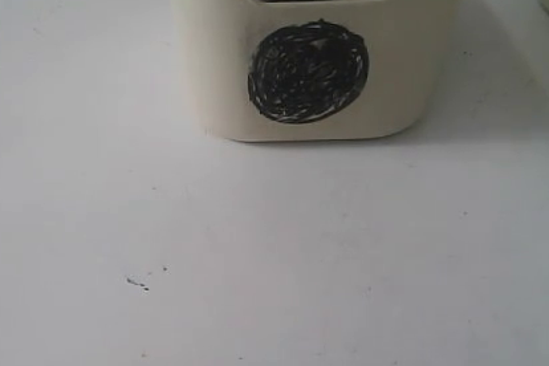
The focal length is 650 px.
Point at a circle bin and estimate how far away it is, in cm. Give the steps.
Position in the image: (297, 52)
Endpoints: (182, 53), (443, 53)
Apparent size = 443 - 182 = 261 px
Actual size ~ 14.4 cm
Depth = focal length * actual size / apparent size = 650 * 14.4 / 261 = 35.9 cm
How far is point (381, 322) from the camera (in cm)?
29.5
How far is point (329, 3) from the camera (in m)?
0.33
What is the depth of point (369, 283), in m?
0.31
